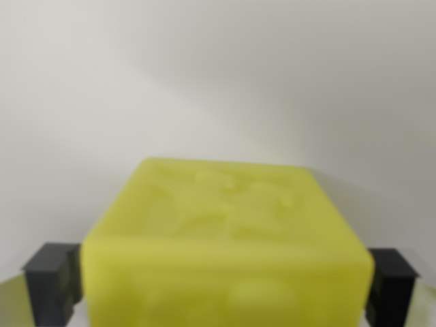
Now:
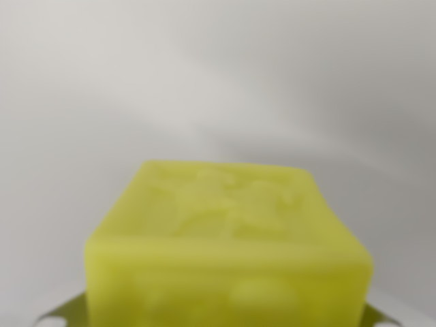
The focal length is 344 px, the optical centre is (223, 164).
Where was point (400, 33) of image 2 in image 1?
out of view
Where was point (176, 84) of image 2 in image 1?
[153, 93]
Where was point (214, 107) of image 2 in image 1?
[211, 126]
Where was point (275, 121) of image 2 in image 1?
[300, 146]
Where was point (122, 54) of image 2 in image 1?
[71, 48]
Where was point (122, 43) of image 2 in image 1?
[71, 32]
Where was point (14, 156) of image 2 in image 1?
out of view
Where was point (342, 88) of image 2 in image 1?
[401, 98]
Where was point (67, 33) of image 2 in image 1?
out of view
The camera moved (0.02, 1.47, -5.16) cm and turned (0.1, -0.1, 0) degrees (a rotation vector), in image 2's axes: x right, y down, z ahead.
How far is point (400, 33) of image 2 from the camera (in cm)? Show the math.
In image 1: out of view, so can't triangulate
Estimated depth ≈ 15.1 cm
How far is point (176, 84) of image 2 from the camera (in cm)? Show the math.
In image 1: (153, 93)
Lens distortion: small
With the camera's turn undone = (153, 93) rotated by (-0.1, 0.1, 0) degrees = (154, 94)
Parallax in x = 154 − 176 = -22 px
Pixels from centre = 154 − 223 = -69 px
Depth = (focal length × move right − pixels from centre × move ahead) ÷ parallax = (344 × 0.02 − (-69) × (-5.16)) ÷ (-22) = (6.88 − 356.04) ÷ (-22) = -349.16 ÷ (-22) = 15.9 cm
